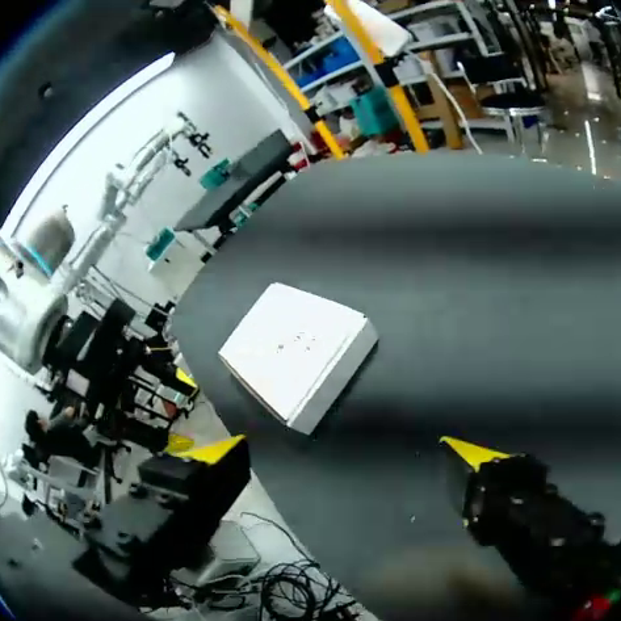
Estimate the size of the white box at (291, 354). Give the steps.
Physical span ≈ 14.7 cm
Opposite edges: (260, 399), (331, 300)
Span in pixels = √((331 − 260)² + (399 − 300)²) = 122 px
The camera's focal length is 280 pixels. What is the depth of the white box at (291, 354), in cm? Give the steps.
Distance from the camera = focal length × physical span / span in pixels = 280 × 14.7 / 122 = 33.7 cm
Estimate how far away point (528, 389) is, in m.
0.21
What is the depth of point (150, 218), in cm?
224.2
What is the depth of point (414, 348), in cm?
29.5
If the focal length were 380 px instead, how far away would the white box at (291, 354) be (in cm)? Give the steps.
Distance from the camera = focal length × physical span / span in pixels = 380 × 14.7 / 122 = 45.8 cm
